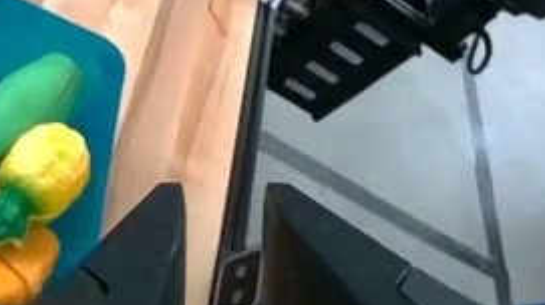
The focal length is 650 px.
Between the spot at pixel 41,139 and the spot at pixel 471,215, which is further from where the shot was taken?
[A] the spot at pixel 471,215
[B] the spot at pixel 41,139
A

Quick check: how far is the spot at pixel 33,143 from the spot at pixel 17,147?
10 mm.

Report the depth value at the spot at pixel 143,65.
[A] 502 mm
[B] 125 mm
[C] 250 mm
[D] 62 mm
A

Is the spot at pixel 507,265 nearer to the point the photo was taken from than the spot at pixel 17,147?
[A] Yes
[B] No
B

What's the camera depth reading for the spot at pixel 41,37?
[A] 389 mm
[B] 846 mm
A

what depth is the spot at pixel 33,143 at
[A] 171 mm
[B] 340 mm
B

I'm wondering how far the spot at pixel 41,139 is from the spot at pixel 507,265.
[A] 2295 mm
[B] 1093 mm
A

